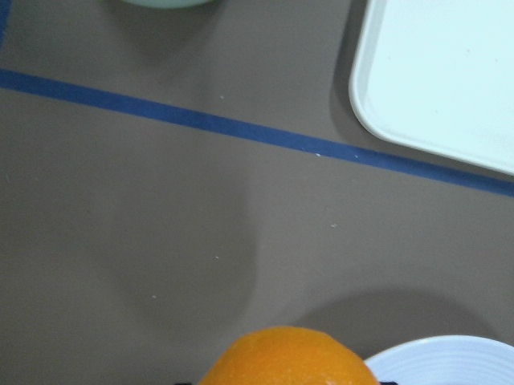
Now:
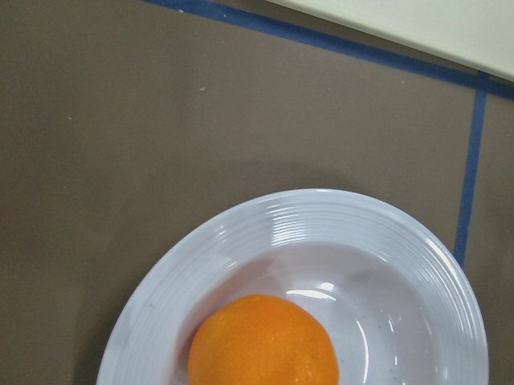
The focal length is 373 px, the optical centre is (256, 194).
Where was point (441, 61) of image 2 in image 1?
out of view
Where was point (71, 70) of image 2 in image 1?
[222, 214]
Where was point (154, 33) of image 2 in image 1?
[294, 176]
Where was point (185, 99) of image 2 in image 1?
[319, 235]
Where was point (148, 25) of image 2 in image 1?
[289, 169]
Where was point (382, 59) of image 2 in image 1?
[497, 188]
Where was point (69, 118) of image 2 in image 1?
[219, 257]
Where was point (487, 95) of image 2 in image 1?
out of view
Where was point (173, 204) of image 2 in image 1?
hidden
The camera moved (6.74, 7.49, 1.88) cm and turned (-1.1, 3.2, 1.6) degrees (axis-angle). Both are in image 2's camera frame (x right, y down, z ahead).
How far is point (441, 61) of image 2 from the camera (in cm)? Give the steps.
Match in image 1: out of view, so can't triangulate
Estimated depth ≈ 25.3 cm
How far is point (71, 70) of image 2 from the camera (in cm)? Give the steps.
Match in image 1: (222, 214)
Lens distortion: small
With the camera's turn undone = (222, 214) rotated by (1.1, -3.2, -1.6) degrees = (201, 208)
Parallax in y = 208 - 70 = 138 px
Pixels from centre = 208 - 194 = 14 px
Depth = (focal length · move down - pixels from centre · move ahead) / parallax = (373 · 7.49 - 14 · 1.88) / 138 = (2793.77 - 26.32) / 138 = 2767.45 / 138 = 20.1 cm
